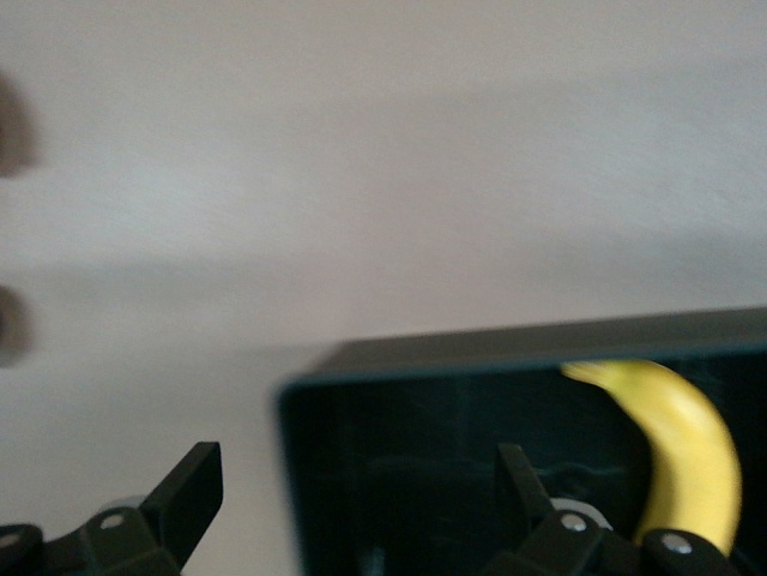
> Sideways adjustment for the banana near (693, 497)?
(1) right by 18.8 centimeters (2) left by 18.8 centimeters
1
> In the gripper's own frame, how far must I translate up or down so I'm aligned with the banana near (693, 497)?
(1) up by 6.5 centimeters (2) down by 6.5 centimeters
2
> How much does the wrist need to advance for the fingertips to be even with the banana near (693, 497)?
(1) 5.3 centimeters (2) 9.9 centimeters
2
